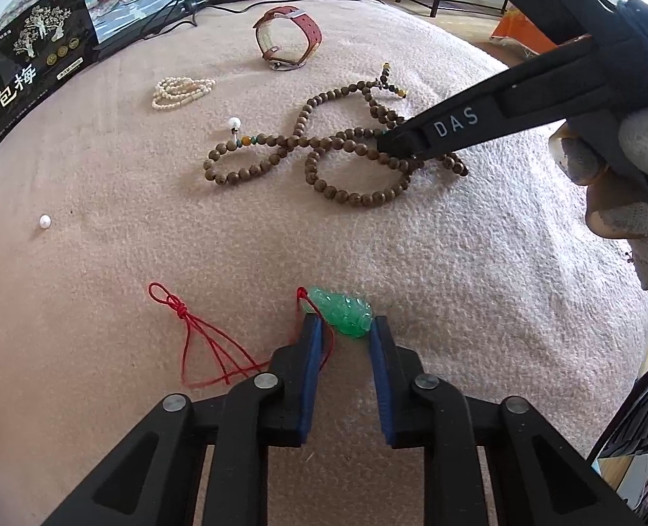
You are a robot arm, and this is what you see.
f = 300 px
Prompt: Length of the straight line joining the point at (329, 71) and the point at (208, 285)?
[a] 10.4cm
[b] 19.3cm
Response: [b] 19.3cm

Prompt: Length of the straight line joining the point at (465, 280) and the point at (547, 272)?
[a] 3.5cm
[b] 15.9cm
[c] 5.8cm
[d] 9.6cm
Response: [c] 5.8cm

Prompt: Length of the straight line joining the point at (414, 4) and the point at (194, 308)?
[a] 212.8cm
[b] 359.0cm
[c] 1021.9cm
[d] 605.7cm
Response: [a] 212.8cm

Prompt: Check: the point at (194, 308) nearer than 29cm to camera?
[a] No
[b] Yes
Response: [b] Yes

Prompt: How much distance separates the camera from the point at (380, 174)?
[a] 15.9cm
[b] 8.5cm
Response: [a] 15.9cm

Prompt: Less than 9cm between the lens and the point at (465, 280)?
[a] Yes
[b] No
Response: [b] No

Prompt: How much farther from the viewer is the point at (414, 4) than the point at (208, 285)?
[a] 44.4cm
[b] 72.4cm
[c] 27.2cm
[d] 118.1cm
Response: [d] 118.1cm

